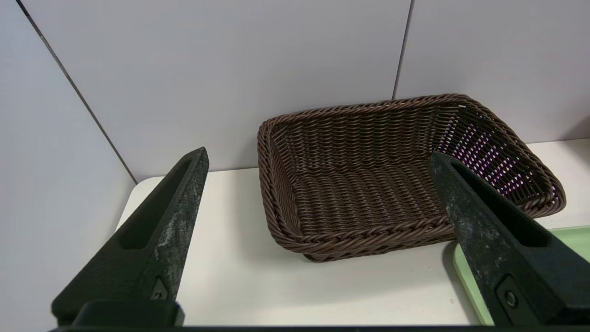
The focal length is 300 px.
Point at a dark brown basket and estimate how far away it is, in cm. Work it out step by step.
Position in the image: (353, 205)
Opposite edges: (400, 100), (420, 245)
Apparent size = √((420 − 400)² + (245 − 100)²) = 146 px
True size ≈ 18.9 cm
Distance = focal length × true size / apparent size = 300 × 18.9 / 146 = 38.8 cm
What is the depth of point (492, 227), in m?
0.082
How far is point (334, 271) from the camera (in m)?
0.346
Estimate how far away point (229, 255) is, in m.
0.371
